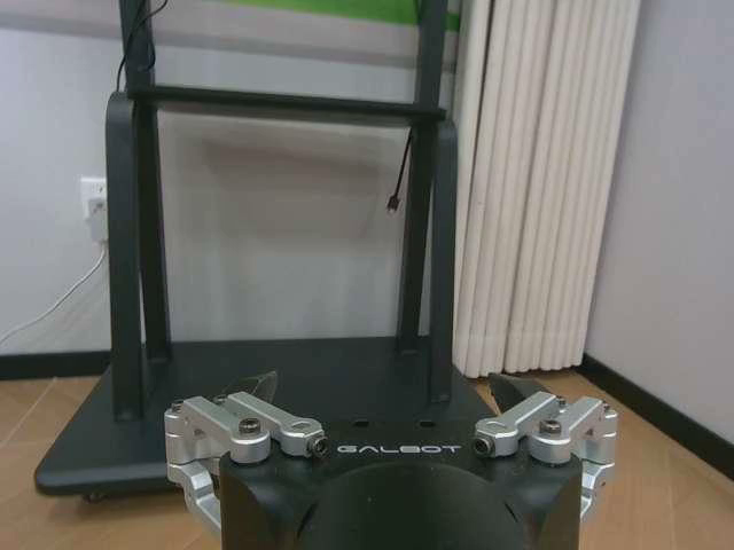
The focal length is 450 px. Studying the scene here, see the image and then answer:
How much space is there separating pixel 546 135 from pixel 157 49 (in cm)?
78.9

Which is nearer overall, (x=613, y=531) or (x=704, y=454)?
(x=613, y=531)

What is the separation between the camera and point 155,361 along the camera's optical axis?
0.891 metres

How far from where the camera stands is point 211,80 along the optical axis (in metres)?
0.883

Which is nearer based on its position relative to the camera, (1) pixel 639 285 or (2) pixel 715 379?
(2) pixel 715 379

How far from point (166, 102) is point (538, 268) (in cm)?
80.2

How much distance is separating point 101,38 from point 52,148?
0.228 metres

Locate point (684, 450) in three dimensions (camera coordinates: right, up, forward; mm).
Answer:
(630, -337, 869)

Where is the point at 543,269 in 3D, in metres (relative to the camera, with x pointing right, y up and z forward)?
(0.407, 0.020, 1.005)

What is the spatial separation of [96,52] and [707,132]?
44.71 inches

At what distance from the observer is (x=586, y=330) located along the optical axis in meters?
1.091

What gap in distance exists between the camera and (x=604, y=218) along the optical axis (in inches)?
41.11

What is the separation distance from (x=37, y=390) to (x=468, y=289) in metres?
0.936

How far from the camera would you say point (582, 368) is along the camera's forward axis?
112.6 centimetres

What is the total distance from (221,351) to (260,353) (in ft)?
0.272

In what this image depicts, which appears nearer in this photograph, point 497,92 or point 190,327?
point 497,92

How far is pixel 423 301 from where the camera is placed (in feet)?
3.196

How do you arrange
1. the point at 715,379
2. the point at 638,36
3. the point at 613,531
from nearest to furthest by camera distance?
the point at 613,531, the point at 715,379, the point at 638,36

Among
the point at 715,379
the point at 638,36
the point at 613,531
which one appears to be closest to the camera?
the point at 613,531

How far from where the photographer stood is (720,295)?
31.50 inches

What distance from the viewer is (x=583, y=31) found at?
883 mm

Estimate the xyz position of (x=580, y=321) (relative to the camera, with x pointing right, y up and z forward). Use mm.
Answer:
(529, -103, 1077)

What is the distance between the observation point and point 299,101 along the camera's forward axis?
2.159 feet
